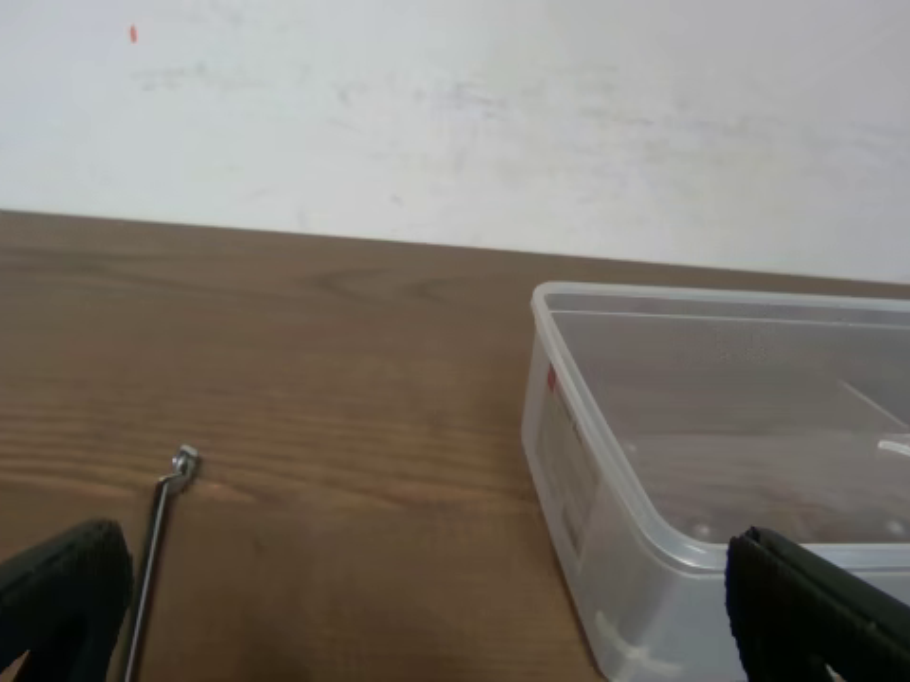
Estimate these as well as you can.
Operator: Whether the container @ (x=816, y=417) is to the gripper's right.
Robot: Yes
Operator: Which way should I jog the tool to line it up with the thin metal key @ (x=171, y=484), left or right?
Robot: Left
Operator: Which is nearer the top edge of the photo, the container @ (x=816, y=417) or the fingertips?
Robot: The container @ (x=816, y=417)
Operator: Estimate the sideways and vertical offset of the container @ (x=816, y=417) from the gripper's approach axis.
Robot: 10.4 inches right, then 6.3 inches down
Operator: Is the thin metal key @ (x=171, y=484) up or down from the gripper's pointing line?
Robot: Down
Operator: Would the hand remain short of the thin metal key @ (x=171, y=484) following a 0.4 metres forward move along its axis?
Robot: No
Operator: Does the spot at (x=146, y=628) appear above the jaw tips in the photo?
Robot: No
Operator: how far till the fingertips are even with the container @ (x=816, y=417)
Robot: 11.2 inches
